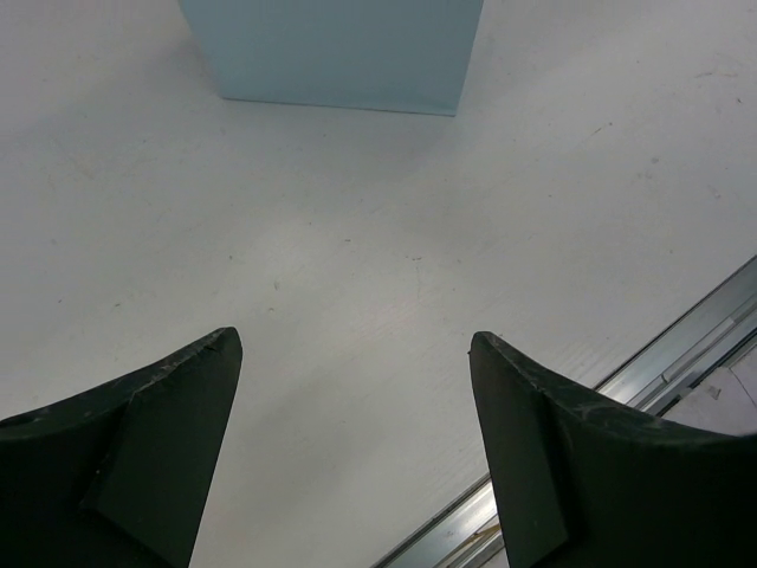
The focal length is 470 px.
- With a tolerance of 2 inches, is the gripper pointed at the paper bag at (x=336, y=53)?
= yes
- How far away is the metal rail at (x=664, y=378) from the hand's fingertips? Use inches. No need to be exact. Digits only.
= 12
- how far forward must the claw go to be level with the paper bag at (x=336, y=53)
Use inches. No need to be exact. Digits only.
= 11
